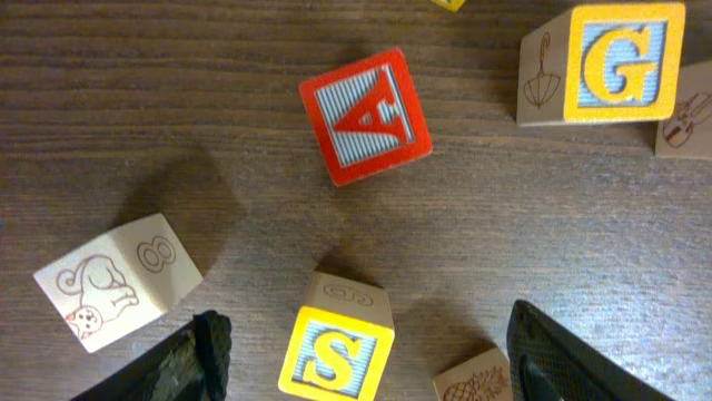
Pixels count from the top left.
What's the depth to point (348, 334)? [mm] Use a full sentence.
Point (348, 334) is at a depth of 113 mm.
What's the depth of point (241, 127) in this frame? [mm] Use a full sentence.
Judging by eye, point (241, 127) is 136 mm from the camera.
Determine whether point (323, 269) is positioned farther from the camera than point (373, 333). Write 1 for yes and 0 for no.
1
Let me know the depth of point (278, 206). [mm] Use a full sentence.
From the viewpoint of this photo, point (278, 206) is 140 mm away.
